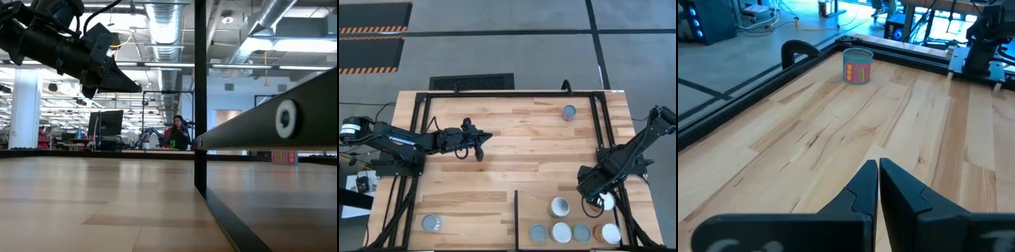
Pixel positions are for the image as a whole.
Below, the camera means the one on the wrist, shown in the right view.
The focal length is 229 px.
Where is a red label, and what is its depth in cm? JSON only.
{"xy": [857, 65], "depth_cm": 47.3}
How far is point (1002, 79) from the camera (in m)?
0.512
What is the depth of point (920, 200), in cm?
6.6
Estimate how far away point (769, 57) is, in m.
2.692
